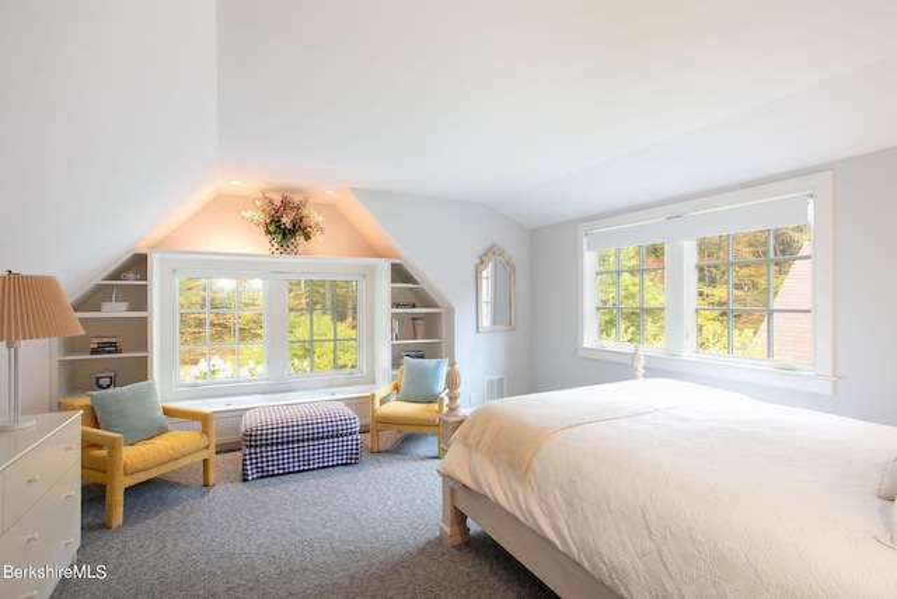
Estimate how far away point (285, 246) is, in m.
4.32
